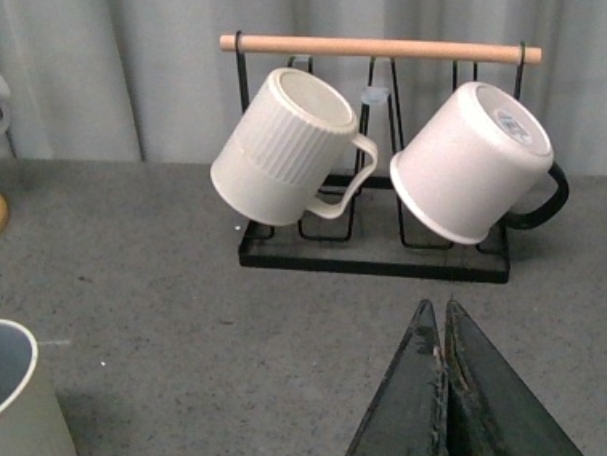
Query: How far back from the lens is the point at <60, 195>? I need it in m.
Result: 0.663 m
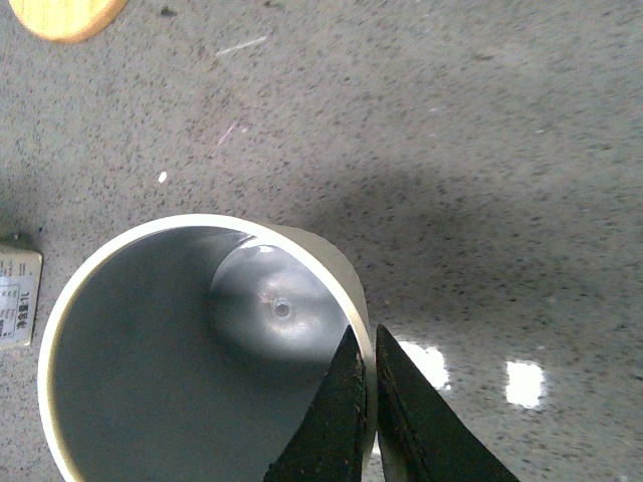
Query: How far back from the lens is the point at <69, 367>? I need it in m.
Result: 0.095 m
